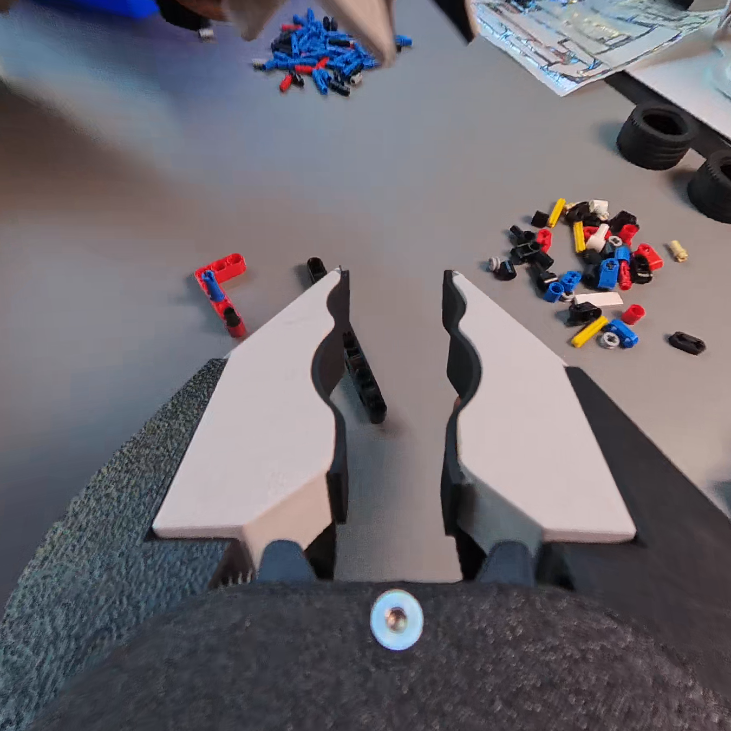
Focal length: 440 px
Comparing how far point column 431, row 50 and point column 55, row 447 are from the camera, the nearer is point column 55, row 447.
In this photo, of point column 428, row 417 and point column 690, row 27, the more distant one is point column 690, row 27.
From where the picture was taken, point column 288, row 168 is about 25.1 centimetres away.
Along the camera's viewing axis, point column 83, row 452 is 17.8 centimetres out.
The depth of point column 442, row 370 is 19.4 centimetres.
